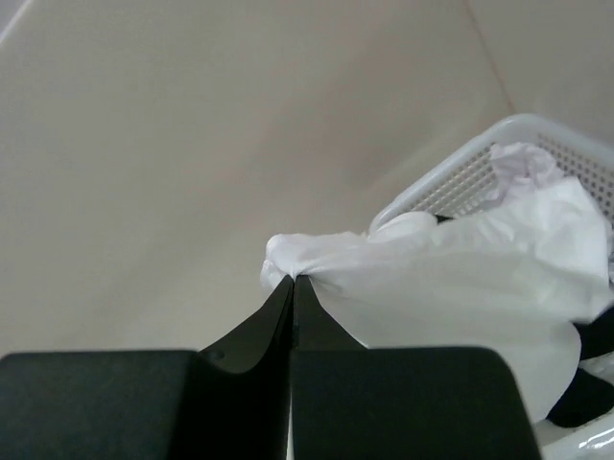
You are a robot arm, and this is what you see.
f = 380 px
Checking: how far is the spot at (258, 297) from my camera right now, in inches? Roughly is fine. Maybe 24 in.
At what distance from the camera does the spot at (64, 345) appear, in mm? It's about 579 mm away.
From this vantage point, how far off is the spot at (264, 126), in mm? That's 451 mm.
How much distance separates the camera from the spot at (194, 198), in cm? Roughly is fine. 48 cm or so.
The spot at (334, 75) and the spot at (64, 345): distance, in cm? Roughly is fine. Best guess: 56 cm.
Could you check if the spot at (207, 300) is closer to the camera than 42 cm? No.
